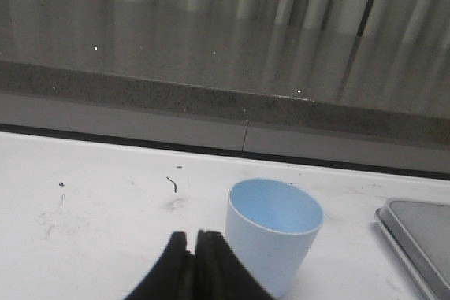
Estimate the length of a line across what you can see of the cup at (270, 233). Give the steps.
Physical span ≈ 6.9 cm
Opposite edges: (227, 210), (306, 253)
Apparent span = √((306 − 227)² + (253 − 210)²) = 90 px
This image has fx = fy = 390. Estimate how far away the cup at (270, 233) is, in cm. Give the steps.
Depth = focal length × physical span ÷ apparent span = 390 × 6.9 ÷ 90 = 29.9 cm
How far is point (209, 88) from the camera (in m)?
0.500
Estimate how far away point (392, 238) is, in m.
0.397
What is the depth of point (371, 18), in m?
1.086
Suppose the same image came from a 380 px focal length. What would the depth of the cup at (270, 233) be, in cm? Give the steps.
Depth = focal length × physical span ÷ apparent span = 380 × 6.9 ÷ 90 = 29.1 cm
